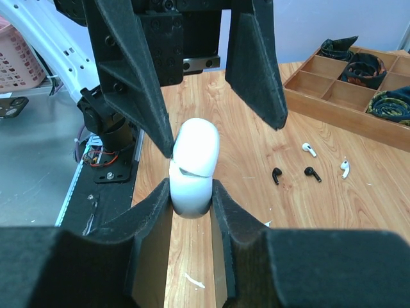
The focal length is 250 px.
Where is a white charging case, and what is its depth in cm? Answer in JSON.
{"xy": [194, 161], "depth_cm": 11.2}
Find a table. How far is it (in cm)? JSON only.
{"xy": [256, 144], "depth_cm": 50.4}
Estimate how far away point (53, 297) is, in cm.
3.4
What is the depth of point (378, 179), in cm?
41.9
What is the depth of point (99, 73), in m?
0.158
